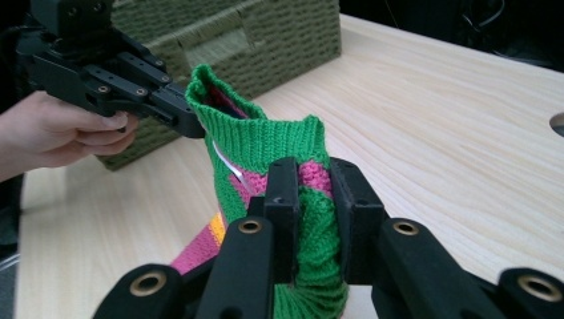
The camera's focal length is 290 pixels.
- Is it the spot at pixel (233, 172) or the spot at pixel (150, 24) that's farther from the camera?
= spot at pixel (150, 24)
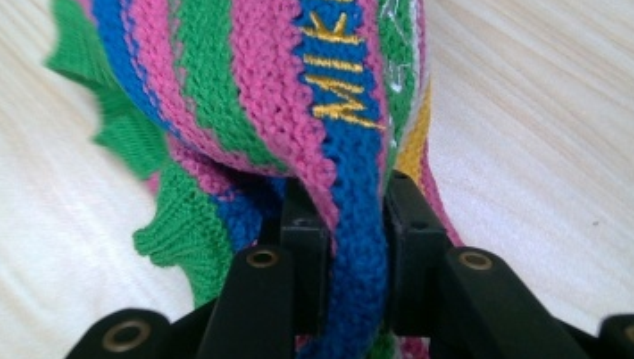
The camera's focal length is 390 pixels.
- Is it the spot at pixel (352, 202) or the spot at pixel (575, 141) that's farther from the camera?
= spot at pixel (575, 141)
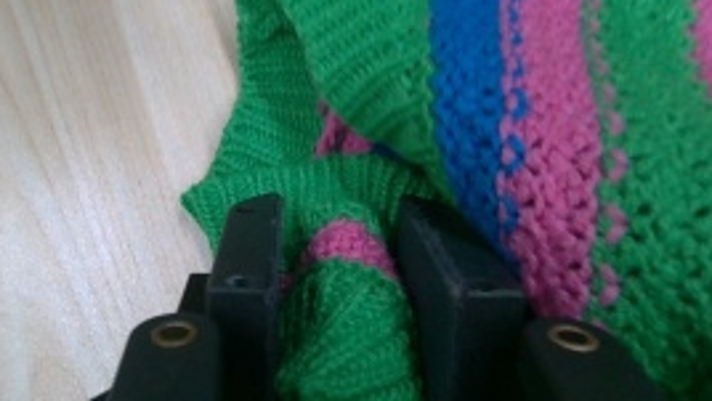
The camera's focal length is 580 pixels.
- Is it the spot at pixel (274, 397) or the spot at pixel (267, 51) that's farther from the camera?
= spot at pixel (267, 51)
